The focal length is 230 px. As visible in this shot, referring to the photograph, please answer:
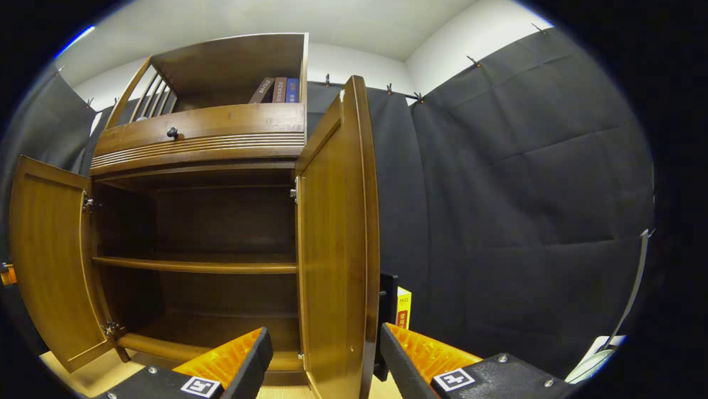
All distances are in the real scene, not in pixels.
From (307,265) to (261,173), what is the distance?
0.277 meters

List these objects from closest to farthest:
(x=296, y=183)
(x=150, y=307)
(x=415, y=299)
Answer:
1. (x=296, y=183)
2. (x=150, y=307)
3. (x=415, y=299)

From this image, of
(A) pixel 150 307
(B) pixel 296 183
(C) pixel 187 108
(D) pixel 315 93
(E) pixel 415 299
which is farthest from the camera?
(D) pixel 315 93

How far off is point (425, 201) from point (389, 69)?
5.428ft

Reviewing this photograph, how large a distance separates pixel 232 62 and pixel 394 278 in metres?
0.956

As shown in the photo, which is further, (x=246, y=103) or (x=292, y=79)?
(x=246, y=103)

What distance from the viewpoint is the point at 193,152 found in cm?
38.3

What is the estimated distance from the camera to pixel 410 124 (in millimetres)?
1238

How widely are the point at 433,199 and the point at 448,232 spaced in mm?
205

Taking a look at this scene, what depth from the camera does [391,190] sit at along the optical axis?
1.109 m

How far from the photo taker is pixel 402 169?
1.150 meters

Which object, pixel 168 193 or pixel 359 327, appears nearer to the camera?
pixel 359 327

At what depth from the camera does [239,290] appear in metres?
0.695

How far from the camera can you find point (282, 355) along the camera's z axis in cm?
45.8

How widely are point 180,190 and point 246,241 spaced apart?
35.8cm

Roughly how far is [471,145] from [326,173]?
96.9cm

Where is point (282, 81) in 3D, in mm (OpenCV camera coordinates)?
(-241, -507, 712)

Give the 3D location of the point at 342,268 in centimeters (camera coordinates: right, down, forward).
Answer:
(-0.9, 6.9, 19.2)

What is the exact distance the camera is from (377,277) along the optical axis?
0.490 ft

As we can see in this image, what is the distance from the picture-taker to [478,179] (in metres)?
0.925

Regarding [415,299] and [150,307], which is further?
[415,299]

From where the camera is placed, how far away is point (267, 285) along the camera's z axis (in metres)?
0.726

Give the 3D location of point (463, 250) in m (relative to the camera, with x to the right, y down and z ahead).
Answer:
(0.516, 0.250, 0.944)
